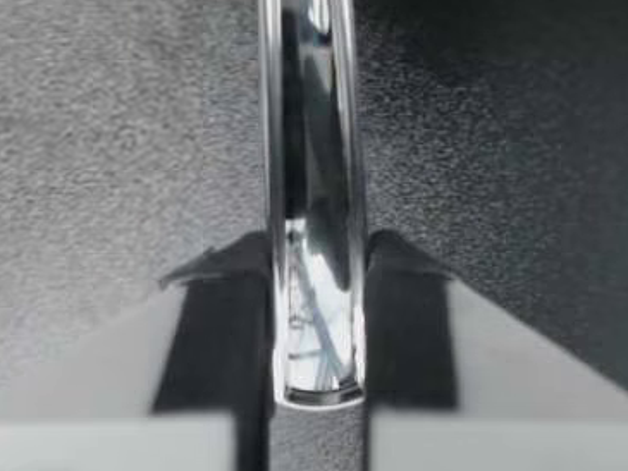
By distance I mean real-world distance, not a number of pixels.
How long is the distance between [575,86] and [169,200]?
0.073 metres

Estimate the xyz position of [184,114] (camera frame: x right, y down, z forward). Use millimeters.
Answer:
(-22, -21, 186)

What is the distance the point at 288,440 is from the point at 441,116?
0.081m

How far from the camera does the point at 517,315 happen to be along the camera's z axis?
0.197 metres

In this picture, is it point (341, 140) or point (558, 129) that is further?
point (558, 129)

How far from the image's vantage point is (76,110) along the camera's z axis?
189 mm

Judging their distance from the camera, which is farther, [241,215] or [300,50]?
[241,215]

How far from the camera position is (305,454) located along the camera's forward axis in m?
0.227

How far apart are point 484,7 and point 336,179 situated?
5.5 cm

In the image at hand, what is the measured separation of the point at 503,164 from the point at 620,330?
40 millimetres

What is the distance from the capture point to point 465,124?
7.07 inches

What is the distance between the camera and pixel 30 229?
20.5cm

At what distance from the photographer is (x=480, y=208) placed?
187 millimetres

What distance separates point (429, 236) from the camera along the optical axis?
192 mm

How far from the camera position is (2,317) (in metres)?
0.218

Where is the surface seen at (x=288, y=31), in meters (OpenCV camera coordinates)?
(-0.003, -0.023, 0.126)

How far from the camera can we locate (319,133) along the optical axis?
127 millimetres

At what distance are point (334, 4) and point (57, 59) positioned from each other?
0.074m

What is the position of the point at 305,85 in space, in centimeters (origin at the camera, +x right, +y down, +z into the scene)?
(-0.1, -1.7, 12.7)
